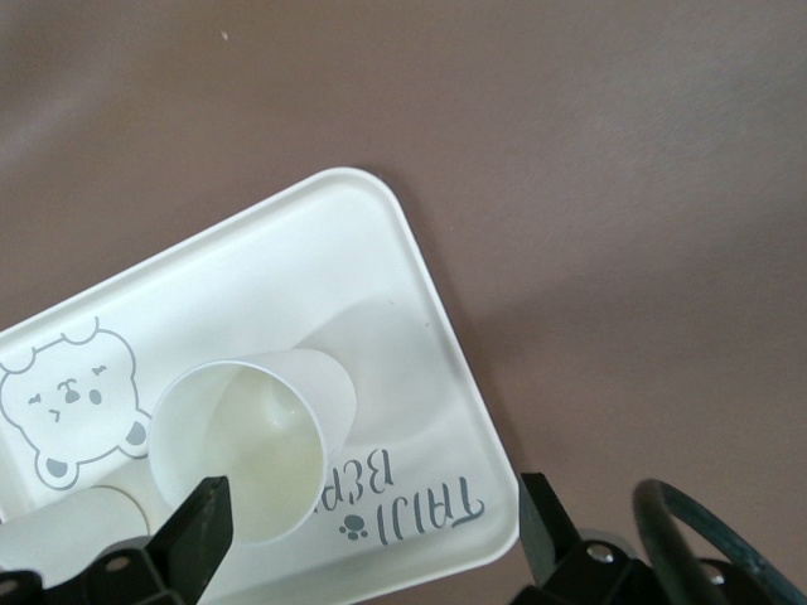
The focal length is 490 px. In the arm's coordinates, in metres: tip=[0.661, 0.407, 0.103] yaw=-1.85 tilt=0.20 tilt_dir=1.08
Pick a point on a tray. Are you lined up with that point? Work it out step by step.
Tray: pixel (254, 279)
Where the gripper would land: (421, 401)
Gap right in the image ~ -0.094 m
Gap up in the image ~ 0.067 m
Image right, in the arm's axes = (cos(yaw), sin(yaw)) = (cos(-1.85), sin(-1.85)) = (-0.276, -0.961)
Image up, in the arm's axes = (-sin(yaw), cos(yaw)) = (0.961, -0.276)
Move = gap right * image right + gap up * image up = -0.094 * (-0.276, -0.961) + 0.067 * (0.961, -0.276) = (0.090, 0.072) m
Target = tip + move = (0.661, 0.407) + (0.090, 0.072) = (0.751, 0.479) m
Length of the move = sqrt(0.090**2 + 0.072**2) = 0.115 m
Lined up (within 0.02 m)? 0.115 >= 0.02, so no
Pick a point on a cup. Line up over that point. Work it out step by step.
Cup: pixel (246, 446)
Where the gripper would land: (421, 401)
Gap right in the image ~ -0.084 m
Gap up in the image ~ -0.017 m
Image right, in the arm's axes = (cos(yaw), sin(yaw)) = (cos(-1.85), sin(-1.85)) = (-0.276, -0.961)
Image up, in the arm's axes = (-sin(yaw), cos(yaw)) = (0.961, -0.276)
Move = gap right * image right + gap up * image up = -0.084 * (-0.276, -0.961) + (-0.017) * (0.961, -0.276) = (0.007, 0.085) m
Target = tip + move = (0.661, 0.407) + (0.007, 0.085) = (0.668, 0.492) m
Length of the move = sqrt(0.007**2 + 0.085**2) = 0.085 m
Already lined up (within 0.02 m)? 0.085 >= 0.02, so no
